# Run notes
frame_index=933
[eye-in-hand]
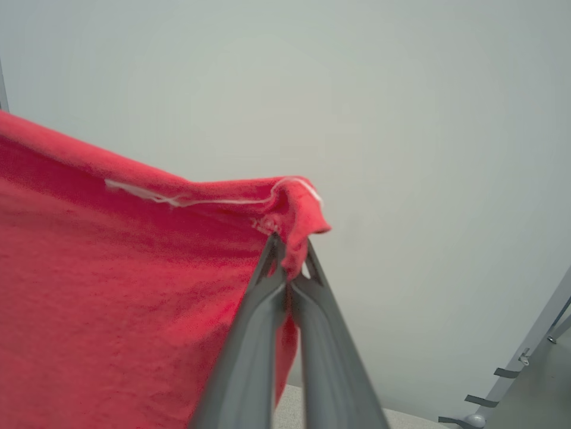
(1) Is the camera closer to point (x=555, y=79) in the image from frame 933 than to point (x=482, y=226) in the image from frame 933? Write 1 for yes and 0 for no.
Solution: 1
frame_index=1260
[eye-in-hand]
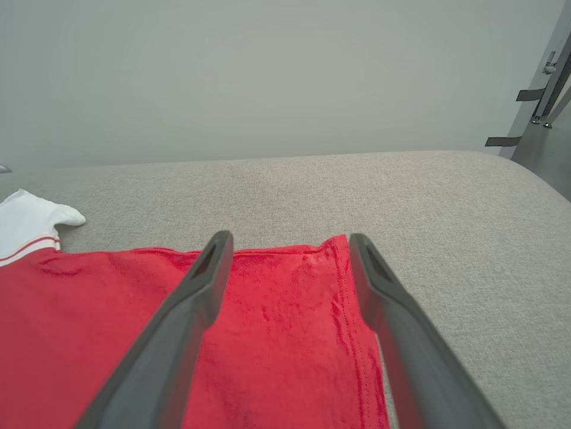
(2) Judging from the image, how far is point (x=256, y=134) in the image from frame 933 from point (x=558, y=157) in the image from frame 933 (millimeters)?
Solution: 429 mm
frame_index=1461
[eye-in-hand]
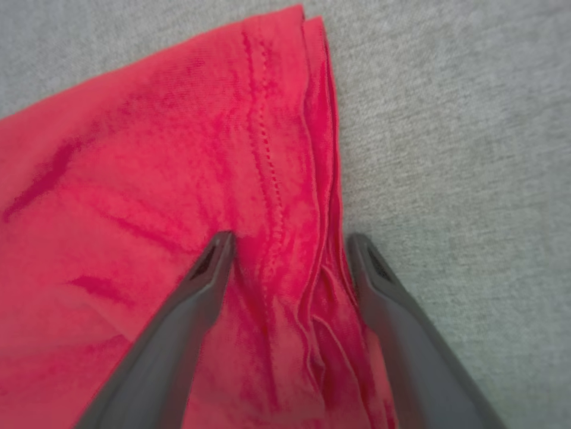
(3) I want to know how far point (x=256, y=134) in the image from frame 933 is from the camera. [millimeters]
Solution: 483 mm
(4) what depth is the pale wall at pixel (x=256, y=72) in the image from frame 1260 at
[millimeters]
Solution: 476 mm
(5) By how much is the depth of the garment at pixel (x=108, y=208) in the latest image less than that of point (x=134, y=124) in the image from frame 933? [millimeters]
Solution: 431 mm
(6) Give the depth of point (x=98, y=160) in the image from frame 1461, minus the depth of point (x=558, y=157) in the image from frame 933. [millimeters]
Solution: -284 mm
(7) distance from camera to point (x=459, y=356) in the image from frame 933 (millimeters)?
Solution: 537 mm
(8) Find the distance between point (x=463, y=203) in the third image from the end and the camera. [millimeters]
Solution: 440 mm
